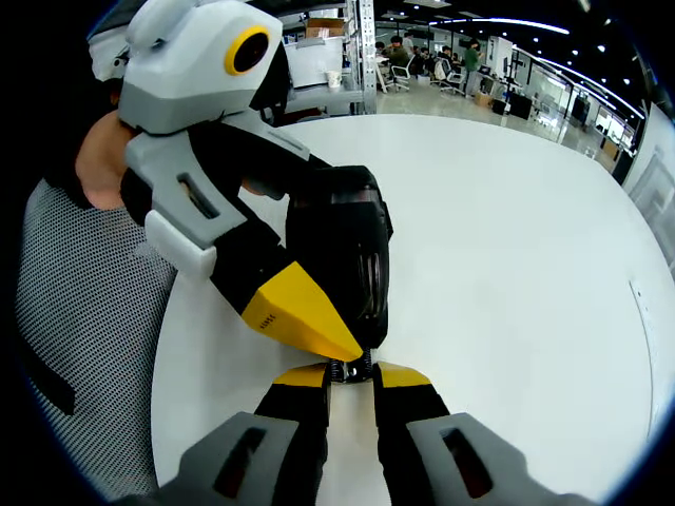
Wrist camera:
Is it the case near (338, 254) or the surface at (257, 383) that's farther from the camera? The surface at (257, 383).
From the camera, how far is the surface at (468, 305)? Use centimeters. 14.1 centimeters.
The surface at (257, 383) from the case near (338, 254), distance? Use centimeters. 10.3 centimeters.
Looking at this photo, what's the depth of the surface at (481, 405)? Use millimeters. 98 millimeters.
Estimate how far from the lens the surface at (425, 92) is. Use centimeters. 316.9 centimeters.
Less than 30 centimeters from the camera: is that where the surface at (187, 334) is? Yes.
